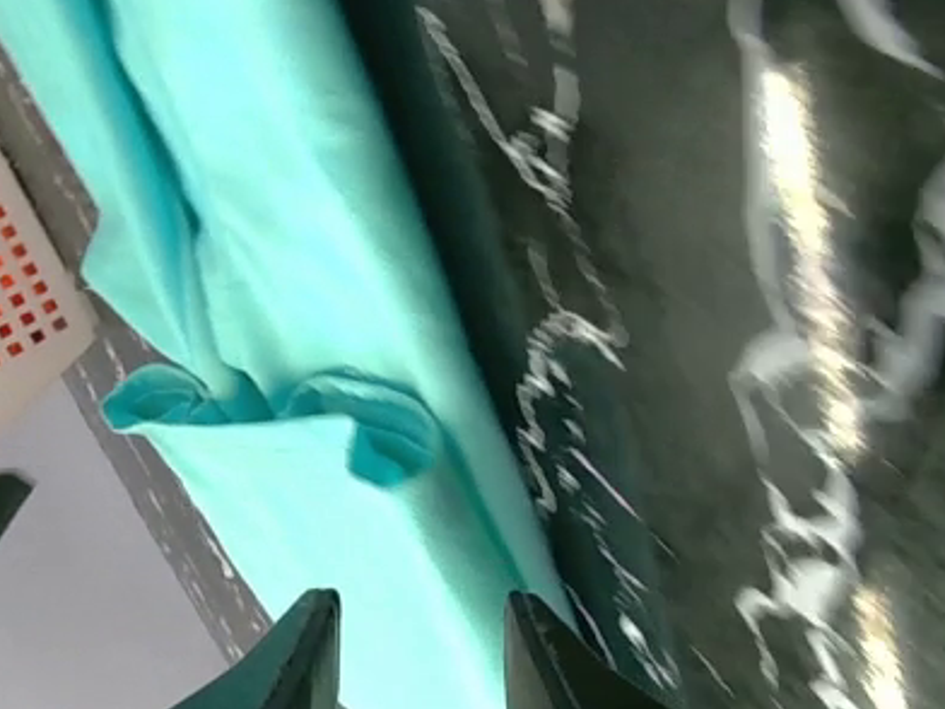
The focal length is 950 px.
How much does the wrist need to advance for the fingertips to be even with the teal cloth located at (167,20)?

5.5 in

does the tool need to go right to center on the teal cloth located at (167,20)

no

